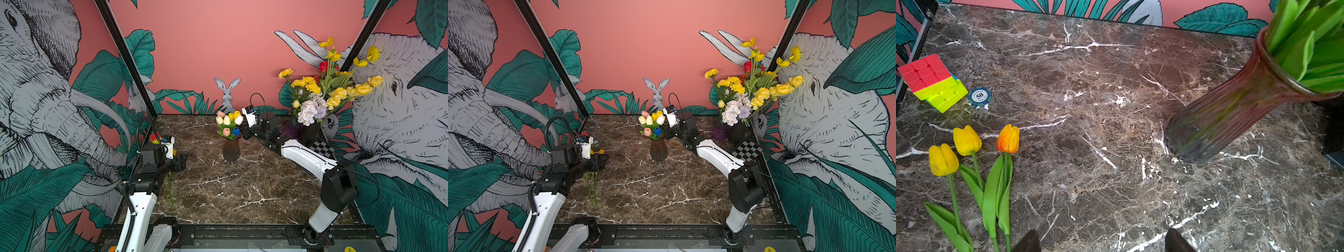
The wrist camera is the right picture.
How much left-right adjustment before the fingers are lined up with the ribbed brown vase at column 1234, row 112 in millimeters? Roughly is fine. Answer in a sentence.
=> To be in line with the ribbed brown vase at column 1234, row 112, the fingertips should slide 183 mm right.
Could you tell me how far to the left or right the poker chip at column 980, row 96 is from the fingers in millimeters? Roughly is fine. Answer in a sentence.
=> The side-to-side move that centers the gripper on the poker chip at column 980, row 96 is 226 mm left.
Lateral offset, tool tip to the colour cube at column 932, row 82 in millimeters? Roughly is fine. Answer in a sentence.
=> For the fingers to line up with the colour cube at column 932, row 82, the hand should shift 260 mm left.
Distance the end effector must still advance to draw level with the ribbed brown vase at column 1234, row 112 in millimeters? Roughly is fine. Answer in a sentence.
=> Measured along the approach axis, the fingertips are short of the ribbed brown vase at column 1234, row 112 by 174 mm.
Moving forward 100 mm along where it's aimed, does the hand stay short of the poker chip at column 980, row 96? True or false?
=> true
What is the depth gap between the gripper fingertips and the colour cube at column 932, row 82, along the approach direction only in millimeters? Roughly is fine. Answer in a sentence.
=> Projected onto the approach axis, the distance from the fingertips to the colour cube at column 932, row 82 comes to 224 mm.
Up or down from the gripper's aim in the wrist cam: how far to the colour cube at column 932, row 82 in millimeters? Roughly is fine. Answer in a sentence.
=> In the wrist camera image, the vertical offset of the colour cube at column 932, row 82 from the gripper's pointing line is 28 mm up.
